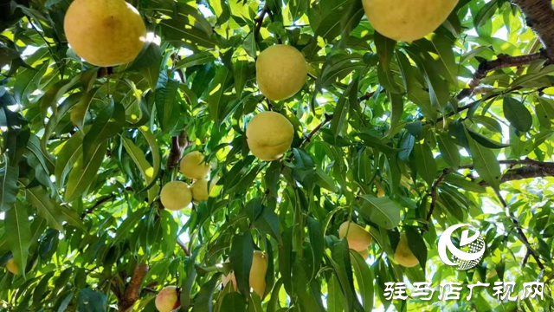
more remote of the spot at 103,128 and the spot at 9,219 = the spot at 9,219
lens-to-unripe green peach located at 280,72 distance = 38.8 inches
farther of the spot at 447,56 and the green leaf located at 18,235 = the green leaf located at 18,235
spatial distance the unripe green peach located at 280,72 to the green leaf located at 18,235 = 18.5 inches
